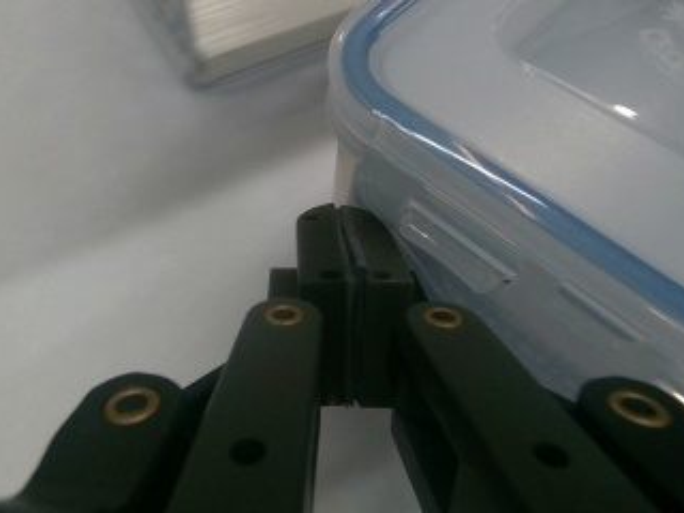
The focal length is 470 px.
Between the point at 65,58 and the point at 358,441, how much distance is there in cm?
16.4

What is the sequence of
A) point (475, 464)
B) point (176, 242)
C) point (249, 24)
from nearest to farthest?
1. point (475, 464)
2. point (176, 242)
3. point (249, 24)

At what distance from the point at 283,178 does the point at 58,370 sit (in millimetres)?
84

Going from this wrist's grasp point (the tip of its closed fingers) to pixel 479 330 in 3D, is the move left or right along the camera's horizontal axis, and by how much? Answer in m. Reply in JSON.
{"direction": "right", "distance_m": 0.021}

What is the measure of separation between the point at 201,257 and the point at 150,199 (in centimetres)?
2.7

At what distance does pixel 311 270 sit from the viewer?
0.086 metres

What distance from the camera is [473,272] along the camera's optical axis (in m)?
0.097

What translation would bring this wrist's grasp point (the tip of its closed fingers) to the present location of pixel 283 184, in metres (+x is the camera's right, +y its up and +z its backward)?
(-0.020, 0.025, -0.035)

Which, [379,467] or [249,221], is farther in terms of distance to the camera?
[249,221]

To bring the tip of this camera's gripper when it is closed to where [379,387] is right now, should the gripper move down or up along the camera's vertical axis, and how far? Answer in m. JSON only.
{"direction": "down", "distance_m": 0.022}

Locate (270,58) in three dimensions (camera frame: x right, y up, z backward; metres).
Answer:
(-0.026, 0.070, -0.163)

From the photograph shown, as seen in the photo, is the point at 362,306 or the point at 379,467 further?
the point at 379,467

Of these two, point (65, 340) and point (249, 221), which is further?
point (249, 221)

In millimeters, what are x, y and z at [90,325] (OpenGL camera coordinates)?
(-68, -19, -121)

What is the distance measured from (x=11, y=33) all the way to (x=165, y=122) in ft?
0.246

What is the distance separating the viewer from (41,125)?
14.8 cm

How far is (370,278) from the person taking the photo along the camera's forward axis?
0.271 feet

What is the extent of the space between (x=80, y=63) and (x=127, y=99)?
2.6cm

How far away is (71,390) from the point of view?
0.113 metres

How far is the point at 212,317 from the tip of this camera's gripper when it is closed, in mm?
42

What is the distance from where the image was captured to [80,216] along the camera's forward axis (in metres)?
0.134

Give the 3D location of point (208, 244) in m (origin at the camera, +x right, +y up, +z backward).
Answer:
(-0.040, 0.004, -0.135)

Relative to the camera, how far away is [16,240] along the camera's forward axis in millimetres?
129

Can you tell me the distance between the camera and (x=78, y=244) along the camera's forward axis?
13.0cm

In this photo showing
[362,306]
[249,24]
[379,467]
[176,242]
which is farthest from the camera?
[249,24]

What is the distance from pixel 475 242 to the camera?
0.094 meters
